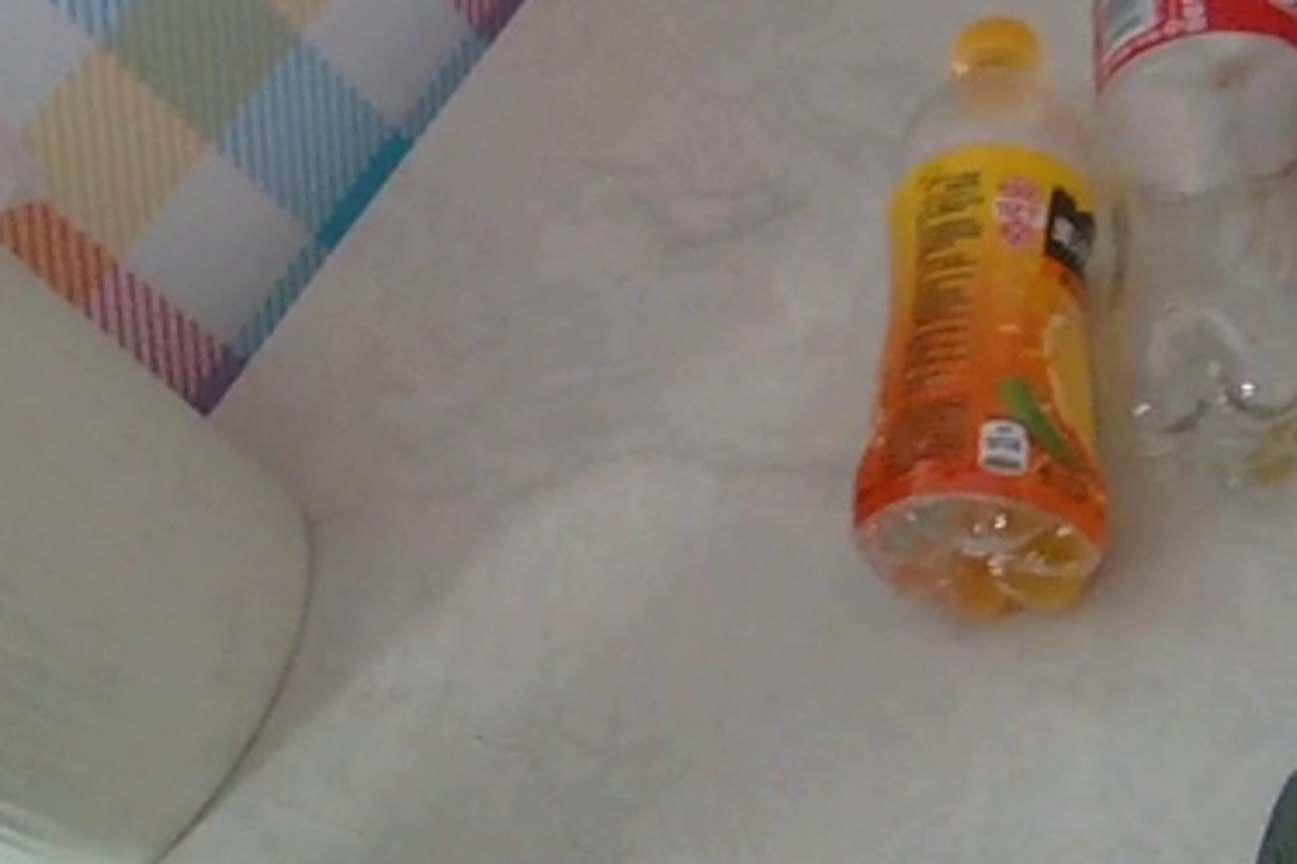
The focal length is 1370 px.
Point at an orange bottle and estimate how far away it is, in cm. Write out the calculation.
Position in the image: (986, 366)
Opposite edges: (886, 319), (1090, 319)
Size in the image = 1090 − 886 = 204 px
Physical size ≈ 5.5 cm
Distance = focal length × physical size / size in the image = 1370 × 5.5 / 204 = 36.9 cm
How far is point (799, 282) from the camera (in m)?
0.514
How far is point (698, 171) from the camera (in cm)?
60.1
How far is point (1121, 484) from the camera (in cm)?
37.6
